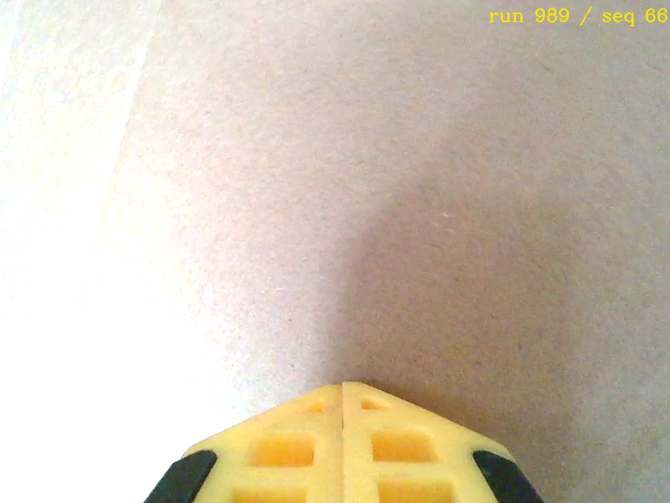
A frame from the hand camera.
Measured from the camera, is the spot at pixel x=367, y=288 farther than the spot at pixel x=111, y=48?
no

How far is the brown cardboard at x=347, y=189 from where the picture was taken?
about 9.2 cm

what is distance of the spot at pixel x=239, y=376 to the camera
about 10.7 cm

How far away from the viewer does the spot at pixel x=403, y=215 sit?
about 8.9 cm

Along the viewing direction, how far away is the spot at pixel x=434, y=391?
about 8.9 cm

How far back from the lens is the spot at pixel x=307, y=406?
about 8.0 cm

